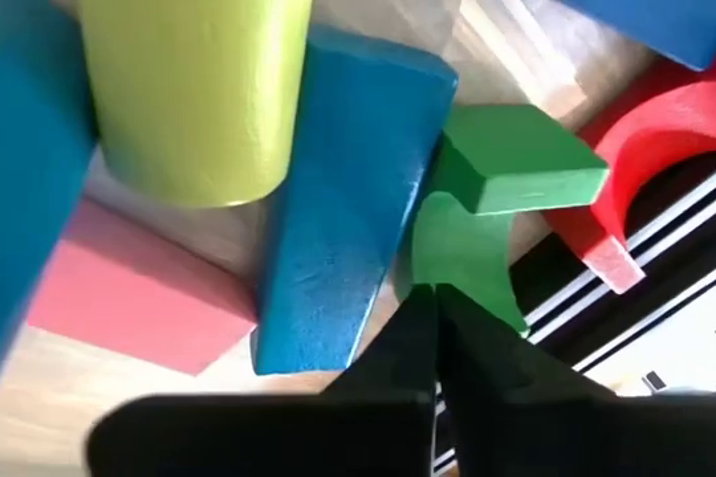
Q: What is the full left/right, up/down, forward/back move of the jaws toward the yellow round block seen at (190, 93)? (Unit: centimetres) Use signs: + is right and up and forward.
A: -3.5, 5.4, -3.9
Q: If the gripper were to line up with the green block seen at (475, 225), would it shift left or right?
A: right
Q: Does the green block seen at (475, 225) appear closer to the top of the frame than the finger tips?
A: yes
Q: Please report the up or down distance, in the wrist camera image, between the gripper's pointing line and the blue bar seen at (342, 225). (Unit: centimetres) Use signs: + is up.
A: 2.6
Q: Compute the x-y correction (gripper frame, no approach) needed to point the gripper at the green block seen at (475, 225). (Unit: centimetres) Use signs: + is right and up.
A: 1.1, 2.0
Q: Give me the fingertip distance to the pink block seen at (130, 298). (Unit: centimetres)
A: 6.7
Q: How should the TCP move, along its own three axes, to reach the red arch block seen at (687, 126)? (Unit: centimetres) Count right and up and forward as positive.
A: 6.3, 4.5, 1.3
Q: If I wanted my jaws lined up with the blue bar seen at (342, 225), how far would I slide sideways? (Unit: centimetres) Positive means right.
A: -2.0
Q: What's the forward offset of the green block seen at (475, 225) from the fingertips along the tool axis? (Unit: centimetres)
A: 0.8
